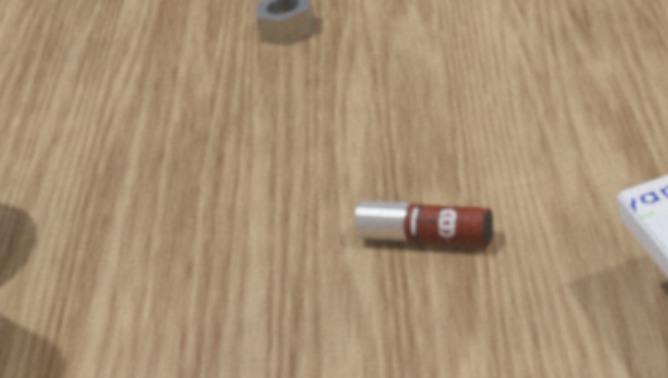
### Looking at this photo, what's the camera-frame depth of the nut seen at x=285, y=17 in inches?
about 25.8 in

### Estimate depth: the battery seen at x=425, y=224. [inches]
about 19.9 in

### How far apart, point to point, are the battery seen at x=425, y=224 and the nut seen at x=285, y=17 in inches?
about 7.3 in

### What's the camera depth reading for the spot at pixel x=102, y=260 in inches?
about 21.6 in

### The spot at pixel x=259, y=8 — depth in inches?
about 26.3 in

